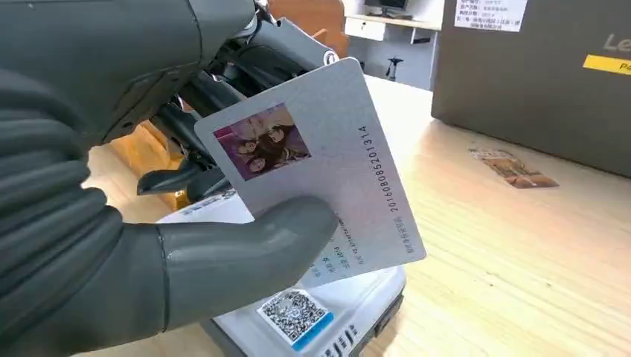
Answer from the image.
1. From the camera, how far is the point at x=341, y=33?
9.8in
